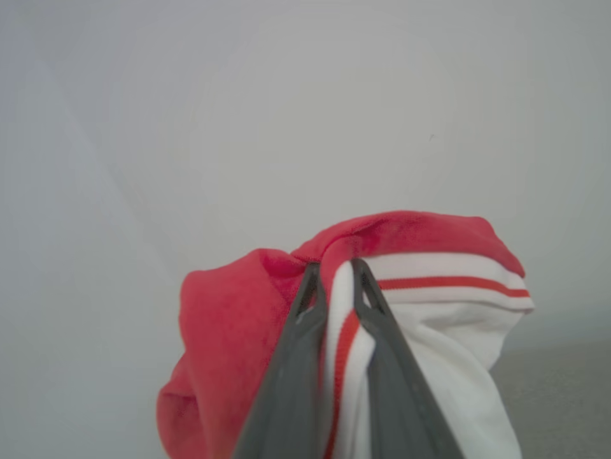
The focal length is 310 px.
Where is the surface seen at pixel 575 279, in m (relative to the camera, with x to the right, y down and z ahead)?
(0.463, 0.087, 0.485)

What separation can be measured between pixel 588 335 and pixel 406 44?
2.000ft

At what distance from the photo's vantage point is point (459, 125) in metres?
0.412

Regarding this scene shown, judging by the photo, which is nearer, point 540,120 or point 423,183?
point 540,120

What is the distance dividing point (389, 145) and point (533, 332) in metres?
0.453

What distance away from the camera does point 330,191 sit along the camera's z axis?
518mm

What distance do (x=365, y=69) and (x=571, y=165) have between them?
12.71 inches

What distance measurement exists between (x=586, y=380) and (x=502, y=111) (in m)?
0.405

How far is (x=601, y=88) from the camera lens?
325 millimetres

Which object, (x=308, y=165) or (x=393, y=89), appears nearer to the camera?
(x=393, y=89)

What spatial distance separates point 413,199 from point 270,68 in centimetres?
29.0

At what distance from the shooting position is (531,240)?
0.472m

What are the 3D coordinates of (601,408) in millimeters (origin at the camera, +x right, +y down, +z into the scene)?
(390, 239, 364)

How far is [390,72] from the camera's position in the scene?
1.281 ft

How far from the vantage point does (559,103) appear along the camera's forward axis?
35.1 centimetres

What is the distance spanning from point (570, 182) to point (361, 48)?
0.359 metres

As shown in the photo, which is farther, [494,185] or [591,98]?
[494,185]

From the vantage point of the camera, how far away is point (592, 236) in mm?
445

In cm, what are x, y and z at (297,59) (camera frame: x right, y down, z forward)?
(-1.1, -22.9, 41.7)

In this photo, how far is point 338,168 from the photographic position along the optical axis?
49.5cm

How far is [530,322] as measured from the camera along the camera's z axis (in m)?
0.536
